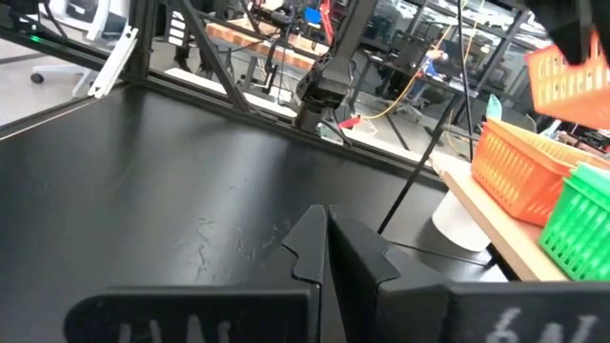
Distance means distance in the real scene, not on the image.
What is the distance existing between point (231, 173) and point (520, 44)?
4.238 meters

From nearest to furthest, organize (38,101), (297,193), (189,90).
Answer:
(297,193) → (189,90) → (38,101)

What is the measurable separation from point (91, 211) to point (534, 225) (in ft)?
1.367

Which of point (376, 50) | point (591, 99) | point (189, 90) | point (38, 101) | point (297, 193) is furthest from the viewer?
point (376, 50)

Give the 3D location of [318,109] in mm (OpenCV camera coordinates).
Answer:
(28, -120, 617)

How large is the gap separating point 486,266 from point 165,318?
0.530 meters

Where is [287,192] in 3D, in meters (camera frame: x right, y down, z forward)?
(-0.024, 0.032, 0.448)

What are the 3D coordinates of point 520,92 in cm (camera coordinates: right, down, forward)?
(252.7, -90.4, 362.6)

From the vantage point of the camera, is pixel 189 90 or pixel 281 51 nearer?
pixel 189 90

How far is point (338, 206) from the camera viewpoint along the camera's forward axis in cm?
46.5

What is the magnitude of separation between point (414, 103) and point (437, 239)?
345.3 cm

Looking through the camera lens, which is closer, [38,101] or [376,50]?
[38,101]

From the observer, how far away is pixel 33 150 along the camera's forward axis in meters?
0.347

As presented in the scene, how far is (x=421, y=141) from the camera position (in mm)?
3336

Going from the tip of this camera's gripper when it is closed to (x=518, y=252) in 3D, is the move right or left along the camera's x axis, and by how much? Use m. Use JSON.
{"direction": "right", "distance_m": 0.149}

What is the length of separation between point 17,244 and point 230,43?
1.337 m

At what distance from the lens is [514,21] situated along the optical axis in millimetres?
3461

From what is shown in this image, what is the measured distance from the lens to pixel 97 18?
1.936 meters

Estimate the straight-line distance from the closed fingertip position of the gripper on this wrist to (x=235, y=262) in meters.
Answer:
0.231

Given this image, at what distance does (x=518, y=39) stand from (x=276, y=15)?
329.9 centimetres

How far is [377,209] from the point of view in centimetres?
49.7

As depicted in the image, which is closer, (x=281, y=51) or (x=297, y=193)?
(x=297, y=193)

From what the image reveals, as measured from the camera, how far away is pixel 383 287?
0.197 feet

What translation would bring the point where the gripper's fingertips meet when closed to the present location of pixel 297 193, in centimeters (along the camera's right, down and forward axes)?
(-2.0, 1.6, 34.5)

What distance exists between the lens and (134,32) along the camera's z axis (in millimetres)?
537

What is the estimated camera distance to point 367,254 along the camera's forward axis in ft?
0.237

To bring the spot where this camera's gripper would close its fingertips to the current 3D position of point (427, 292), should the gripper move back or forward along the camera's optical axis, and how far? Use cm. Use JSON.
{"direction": "back", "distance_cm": 6.3}
